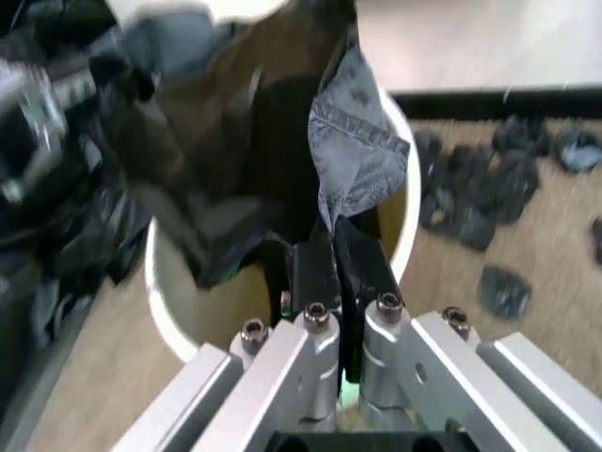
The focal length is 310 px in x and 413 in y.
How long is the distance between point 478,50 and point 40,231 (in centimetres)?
82.3

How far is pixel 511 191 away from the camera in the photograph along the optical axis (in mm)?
488

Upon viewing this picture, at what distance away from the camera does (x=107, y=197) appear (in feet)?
2.125

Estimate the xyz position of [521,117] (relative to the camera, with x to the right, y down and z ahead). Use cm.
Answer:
(39.7, -14.4, 53.5)

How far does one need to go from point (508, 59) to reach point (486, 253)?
239mm

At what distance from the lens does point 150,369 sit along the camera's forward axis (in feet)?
1.825

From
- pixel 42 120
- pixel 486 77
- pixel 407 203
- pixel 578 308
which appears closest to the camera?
pixel 42 120

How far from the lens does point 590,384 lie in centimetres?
36.8

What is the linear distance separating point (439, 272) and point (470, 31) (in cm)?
28.8

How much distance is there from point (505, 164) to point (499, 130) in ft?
0.184

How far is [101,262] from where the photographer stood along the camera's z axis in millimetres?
644

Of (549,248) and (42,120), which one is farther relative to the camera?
(549,248)

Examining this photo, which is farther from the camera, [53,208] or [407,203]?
[53,208]

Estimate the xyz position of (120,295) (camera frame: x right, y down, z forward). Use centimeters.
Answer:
(-37.7, 11.1, 64.8)

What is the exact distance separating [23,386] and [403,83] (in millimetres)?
875

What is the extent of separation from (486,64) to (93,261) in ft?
2.618

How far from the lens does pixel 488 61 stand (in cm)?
49.9

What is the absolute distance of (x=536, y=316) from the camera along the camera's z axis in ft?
1.353

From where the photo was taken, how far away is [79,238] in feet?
2.021

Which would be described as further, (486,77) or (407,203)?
(486,77)

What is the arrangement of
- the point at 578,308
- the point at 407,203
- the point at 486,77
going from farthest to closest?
the point at 486,77, the point at 578,308, the point at 407,203

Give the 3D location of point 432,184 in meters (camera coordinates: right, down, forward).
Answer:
(0.236, -0.055, 0.534)

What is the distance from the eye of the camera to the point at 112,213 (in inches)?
25.21
